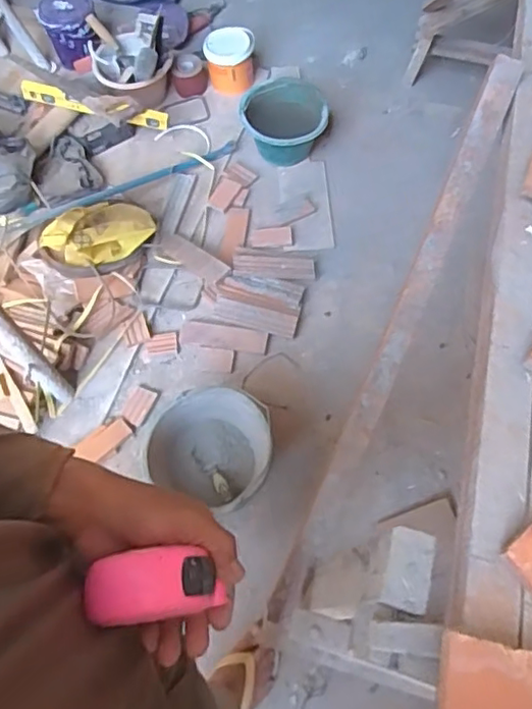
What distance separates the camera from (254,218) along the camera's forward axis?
1683 mm

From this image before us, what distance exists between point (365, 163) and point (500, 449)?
5.661 ft

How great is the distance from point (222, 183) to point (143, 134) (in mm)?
340

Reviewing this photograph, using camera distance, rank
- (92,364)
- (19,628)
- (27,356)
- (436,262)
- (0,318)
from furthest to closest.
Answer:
1. (92,364)
2. (27,356)
3. (0,318)
4. (436,262)
5. (19,628)

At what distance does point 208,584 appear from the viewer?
422mm

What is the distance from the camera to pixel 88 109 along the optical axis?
5.633 ft

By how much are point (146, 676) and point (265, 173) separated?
4.976 ft

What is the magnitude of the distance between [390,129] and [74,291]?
1175mm

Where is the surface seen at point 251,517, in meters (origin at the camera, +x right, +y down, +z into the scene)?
(-0.028, 0.341, 1.364)

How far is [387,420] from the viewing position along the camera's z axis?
1.479 meters

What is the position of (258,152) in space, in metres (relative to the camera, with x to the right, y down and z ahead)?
(-0.025, -0.630, 1.734)

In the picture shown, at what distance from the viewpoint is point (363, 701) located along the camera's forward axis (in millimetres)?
1276

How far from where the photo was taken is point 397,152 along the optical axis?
6.431ft

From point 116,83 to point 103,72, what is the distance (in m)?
0.077

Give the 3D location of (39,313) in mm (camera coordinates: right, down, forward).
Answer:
(-573, -117, 1532)

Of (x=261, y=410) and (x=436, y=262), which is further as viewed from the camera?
(x=261, y=410)

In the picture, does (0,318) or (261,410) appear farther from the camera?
(261,410)

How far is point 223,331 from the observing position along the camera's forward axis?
155.8cm

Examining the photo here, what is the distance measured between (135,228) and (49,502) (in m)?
1.152

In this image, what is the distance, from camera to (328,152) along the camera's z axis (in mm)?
1989

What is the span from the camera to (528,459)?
452 mm

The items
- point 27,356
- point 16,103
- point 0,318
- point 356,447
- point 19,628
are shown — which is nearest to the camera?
point 19,628
